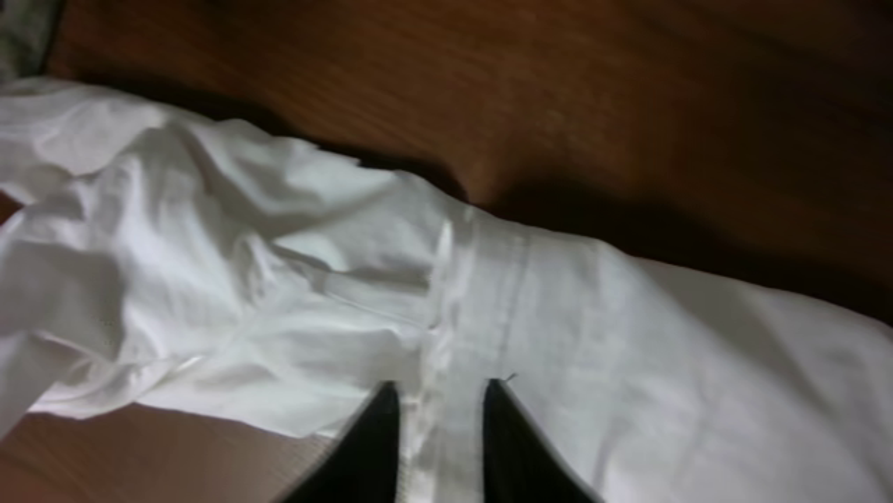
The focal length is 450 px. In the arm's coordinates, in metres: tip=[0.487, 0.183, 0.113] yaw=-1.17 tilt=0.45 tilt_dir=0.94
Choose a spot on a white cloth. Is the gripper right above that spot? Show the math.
White cloth: pixel (243, 277)
Spot straight below the gripper: (488, 341)
Error right in the picture ~ -0.110 m
Error up in the picture ~ 0.018 m
Picture right, in the arm's axes = (cos(yaw), sin(yaw)) = (cos(-1.17), sin(-1.17)) = (0.390, -0.921)
Picture up, in the arm's axes = (-sin(yaw), cos(yaw)) = (0.921, 0.390)
Move = error right * picture right + error up * picture up = -0.110 * (0.390, -0.921) + 0.018 * (0.921, 0.390) = (-0.026, 0.108) m
Goal = tip + move = (0.487, 0.183) + (-0.026, 0.108) = (0.461, 0.291) m
Distance to move = sqrt((-0.026)**2 + 0.108**2) = 0.111 m
Lined up (within 0.02 m)? 0.111 >= 0.02, so no
